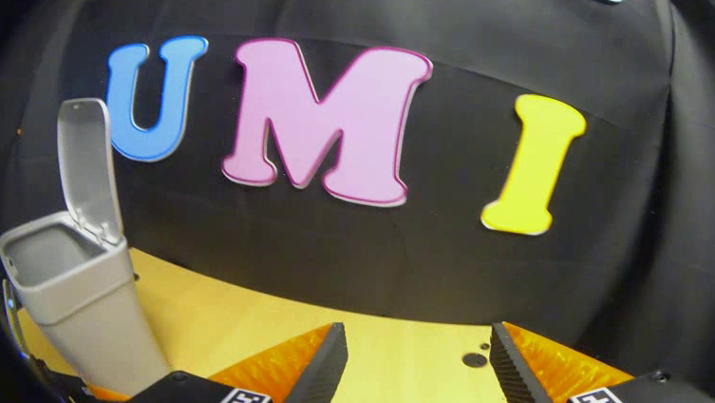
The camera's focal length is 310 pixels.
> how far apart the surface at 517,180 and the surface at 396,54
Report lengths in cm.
34.4 cm
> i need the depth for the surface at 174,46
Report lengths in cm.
48.8 cm
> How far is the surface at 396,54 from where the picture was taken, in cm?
46.5 cm
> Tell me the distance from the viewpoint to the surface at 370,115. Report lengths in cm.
50.5 cm
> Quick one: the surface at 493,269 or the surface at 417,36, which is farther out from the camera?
the surface at 493,269
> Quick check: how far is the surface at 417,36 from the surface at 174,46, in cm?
51.2 cm
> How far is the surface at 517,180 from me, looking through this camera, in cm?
51.6 cm
